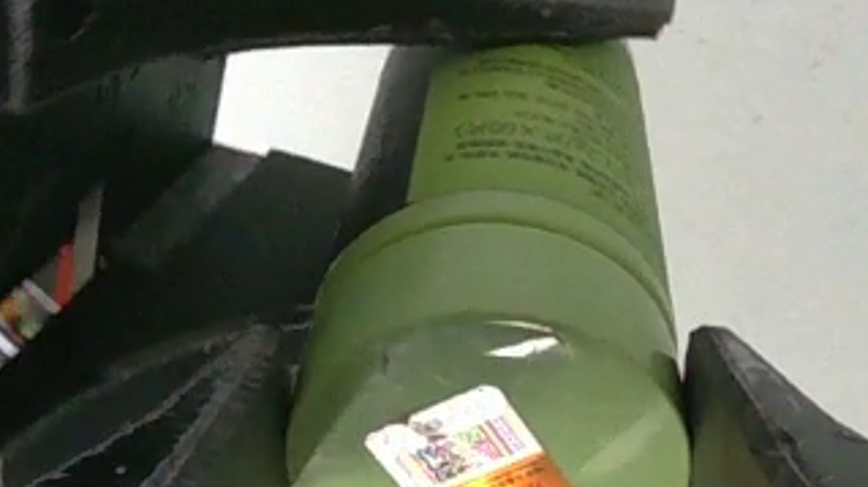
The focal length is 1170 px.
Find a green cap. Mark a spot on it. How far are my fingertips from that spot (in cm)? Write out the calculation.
Where the fingertips would meet: at (495, 352), depth ≈ 14.9 cm
Green cap: at (425, 349), depth ≈ 12.9 cm
Ahead = object depth − fingertip depth = 12.9 − 14.9 = -2.0 cm
Right of the fingertips ≈ -0.8 cm
Down from the fingertips ≈ -0.3 cm
Total distance = √(ahead² + right² + down²) = √((-2.0)² + (-0.8)² + (-0.3)²) = 2.2 cm
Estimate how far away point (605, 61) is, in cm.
19.7
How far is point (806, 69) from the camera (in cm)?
42.2
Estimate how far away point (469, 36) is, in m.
0.181
